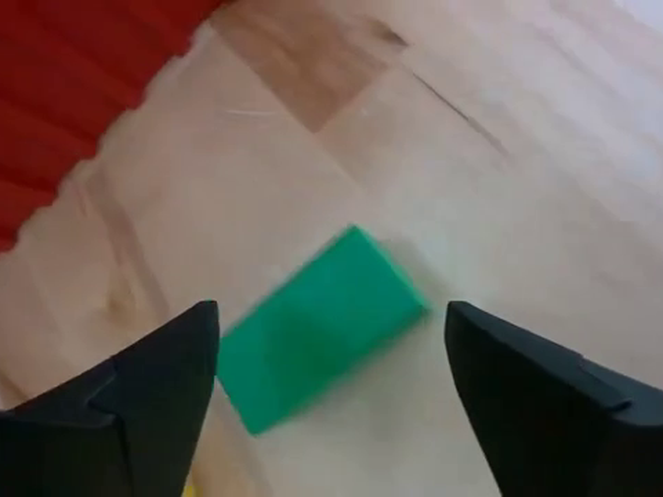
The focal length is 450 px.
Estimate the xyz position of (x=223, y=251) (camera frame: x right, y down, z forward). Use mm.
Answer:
(-42, 1, 170)

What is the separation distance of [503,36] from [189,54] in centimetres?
12.7

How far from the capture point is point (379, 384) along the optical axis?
0.143 metres

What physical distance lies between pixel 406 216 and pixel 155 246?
0.338 feet

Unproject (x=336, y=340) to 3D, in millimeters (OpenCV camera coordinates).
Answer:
(1, 25, 125)

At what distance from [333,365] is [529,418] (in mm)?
60

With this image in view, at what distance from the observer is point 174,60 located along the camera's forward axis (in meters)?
0.195

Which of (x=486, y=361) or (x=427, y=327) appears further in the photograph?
(x=427, y=327)

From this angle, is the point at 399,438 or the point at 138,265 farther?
the point at 138,265

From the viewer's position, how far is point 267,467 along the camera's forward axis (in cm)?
14.9

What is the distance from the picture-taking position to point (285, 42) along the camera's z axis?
178 millimetres

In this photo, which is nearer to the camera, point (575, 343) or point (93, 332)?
point (575, 343)

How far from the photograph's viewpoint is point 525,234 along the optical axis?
0.137m

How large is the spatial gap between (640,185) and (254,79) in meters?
0.137

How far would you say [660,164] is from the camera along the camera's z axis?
0.129 m

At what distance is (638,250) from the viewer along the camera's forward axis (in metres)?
0.127

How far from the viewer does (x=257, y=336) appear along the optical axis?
13.1cm
